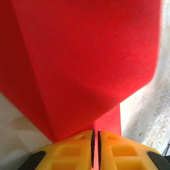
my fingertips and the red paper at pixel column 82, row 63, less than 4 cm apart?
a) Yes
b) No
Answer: b
